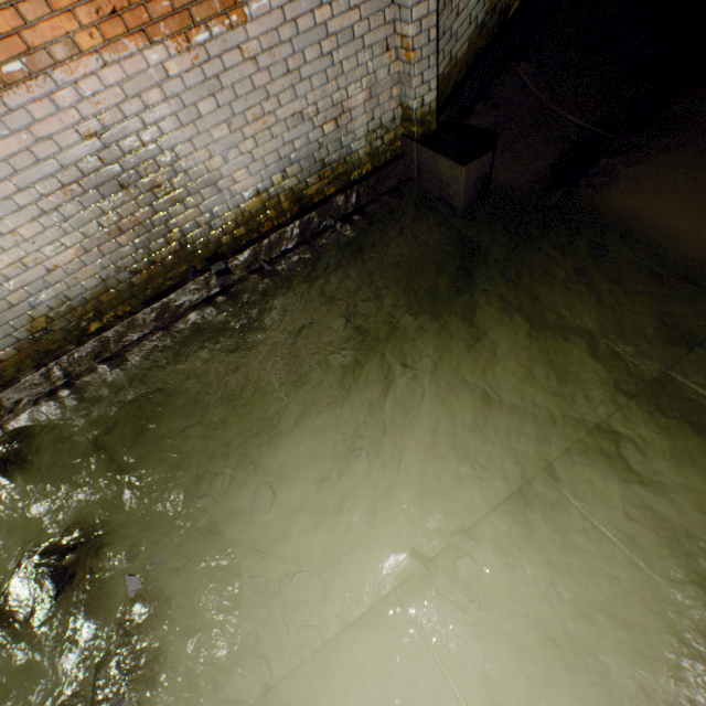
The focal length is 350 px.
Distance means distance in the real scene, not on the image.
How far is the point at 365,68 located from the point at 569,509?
3.80 m

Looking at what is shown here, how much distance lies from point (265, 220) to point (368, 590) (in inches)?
129

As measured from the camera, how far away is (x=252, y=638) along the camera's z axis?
2.34m

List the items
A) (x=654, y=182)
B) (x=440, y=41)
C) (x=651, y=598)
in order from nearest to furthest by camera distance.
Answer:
(x=651, y=598) < (x=654, y=182) < (x=440, y=41)

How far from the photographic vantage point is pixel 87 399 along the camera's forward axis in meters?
3.32

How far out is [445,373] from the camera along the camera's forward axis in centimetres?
313

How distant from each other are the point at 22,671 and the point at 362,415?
9.26 ft

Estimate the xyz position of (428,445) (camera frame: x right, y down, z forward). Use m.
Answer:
(0.61, 0.74, 2.83)

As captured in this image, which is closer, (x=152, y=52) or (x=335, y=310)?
(x=152, y=52)

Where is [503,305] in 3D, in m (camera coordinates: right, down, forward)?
(1.45, -0.46, 3.39)

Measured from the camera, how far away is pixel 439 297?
135 inches

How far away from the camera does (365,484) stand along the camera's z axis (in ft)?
9.08

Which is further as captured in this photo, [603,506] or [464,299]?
[464,299]

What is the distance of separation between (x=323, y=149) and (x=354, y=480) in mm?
3007

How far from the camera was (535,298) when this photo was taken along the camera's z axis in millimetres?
3357

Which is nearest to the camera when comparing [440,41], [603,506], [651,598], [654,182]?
[651,598]

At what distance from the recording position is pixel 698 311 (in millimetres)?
2697

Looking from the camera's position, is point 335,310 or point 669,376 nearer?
point 669,376

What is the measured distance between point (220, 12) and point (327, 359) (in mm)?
2589

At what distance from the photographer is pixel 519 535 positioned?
2275 millimetres

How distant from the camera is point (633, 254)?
3.01 m

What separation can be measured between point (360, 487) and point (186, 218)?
2.71 metres

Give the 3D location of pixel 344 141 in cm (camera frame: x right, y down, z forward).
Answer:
(-8, -204, 341)
